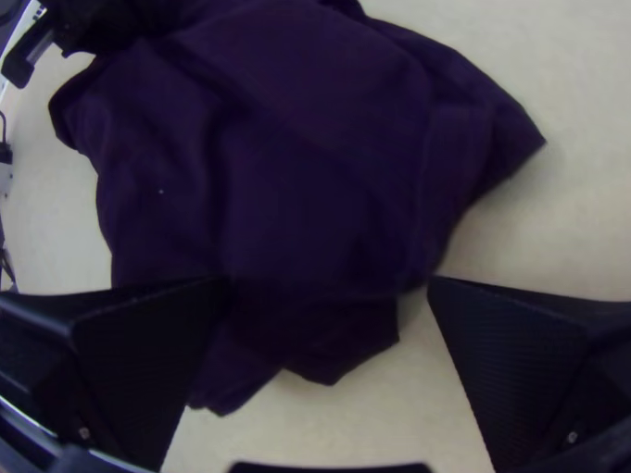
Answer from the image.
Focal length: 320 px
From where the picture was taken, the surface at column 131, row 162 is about 5.7in away.
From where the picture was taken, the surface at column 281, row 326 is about 5.1in away.
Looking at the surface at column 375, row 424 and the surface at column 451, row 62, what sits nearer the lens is the surface at column 451, row 62.
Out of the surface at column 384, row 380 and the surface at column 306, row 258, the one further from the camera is the surface at column 384, row 380.
